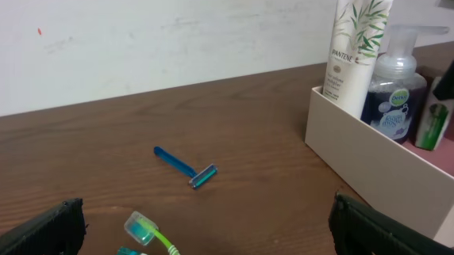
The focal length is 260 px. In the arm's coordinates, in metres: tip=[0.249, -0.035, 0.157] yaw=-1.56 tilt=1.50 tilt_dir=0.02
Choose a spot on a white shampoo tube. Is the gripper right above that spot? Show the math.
White shampoo tube: pixel (363, 8)
Spot straight below the gripper: below the image
Gap right in the image ≈ 0.168 m
Gap up in the image ≈ 0.219 m
Image right, in the arm's axes = (cos(yaw), sin(yaw)) = (cos(-1.56), sin(-1.56)) = (0.011, -1.000)
Image up, in the arm's axes = (-sin(yaw), cos(yaw)) = (1.000, 0.011)
Move = gap right × image right + gap up × image up = 0.168 × (0.011, -1.000) + 0.219 × (1.000, 0.011) = (0.221, -0.166) m
Goal = tip + move = (0.249, -0.035) + (0.221, -0.166) = (0.470, -0.201) m
Distance to move = √(0.221² + (-0.166)²) = 0.276 m
Lined up (within 0.02 m)? 0.276 ≥ 0.02, so no
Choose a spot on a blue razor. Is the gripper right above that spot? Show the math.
Blue razor: pixel (198, 178)
Spot straight below the gripper: below the image
Gap right in the image ≈ -0.015 m
Gap up in the image ≈ 0.185 m
Image right, in the arm's axes = (cos(yaw), sin(yaw)) = (cos(-1.56), sin(-1.56)) = (0.011, -1.000)
Image up, in the arm's axes = (-sin(yaw), cos(yaw)) = (1.000, 0.011)
Move = gap right × image right + gap up × image up = -0.015 × (0.011, -1.000) + 0.185 × (1.000, 0.011) = (0.185, 0.017) m
Goal = tip + move = (0.249, -0.035) + (0.185, 0.017) = (0.434, -0.018) m
Distance to move = √(0.185² + 0.017²) = 0.186 m
Lined up (within 0.02 m)? 0.186 ≥ 0.02, so no
